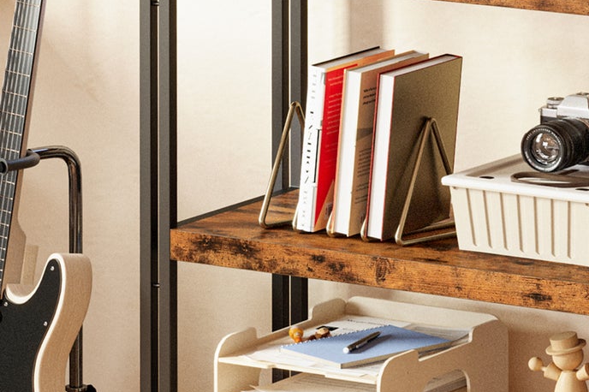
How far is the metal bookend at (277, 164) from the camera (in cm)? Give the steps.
Endpoints: (290, 102), (273, 228)
Actual size: about 17.8 cm
Size in pixels = sqrt((290 - 273)^2 + (228 - 102)^2) = 127 px
Focal length: about 3770 px
Depth = focal length * actual size / size in pixels = 3770 * 17.8 / 127 = 528.4 cm
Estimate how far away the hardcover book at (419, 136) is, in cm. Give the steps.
Endpoints: (419, 63), (408, 242)
Actual size: about 24.5 cm
Size in pixels = sqrt((419 - 408)^2 + (242 - 63)^2) = 179 px
Depth = focal length * actual size / size in pixels = 3770 * 24.5 / 179 = 516.0 cm
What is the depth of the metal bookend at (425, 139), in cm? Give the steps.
Endpoints: (433, 117), (402, 244)
Actual size: about 17.8 cm
Size in pixels = sqrt((433 - 402)^2 + (244 - 117)^2) = 131 px
Depth = focal length * actual size / size in pixels = 3770 * 17.8 / 131 = 512.3 cm
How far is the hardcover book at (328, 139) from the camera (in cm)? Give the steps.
Endpoints: (373, 46), (301, 231)
Actual size: about 27.0 cm
Size in pixels = sqrt((373 - 301)^2 + (231 - 46)^2) = 199 px
Depth = focal length * actual size / size in pixels = 3770 * 27.0 / 199 = 511.5 cm
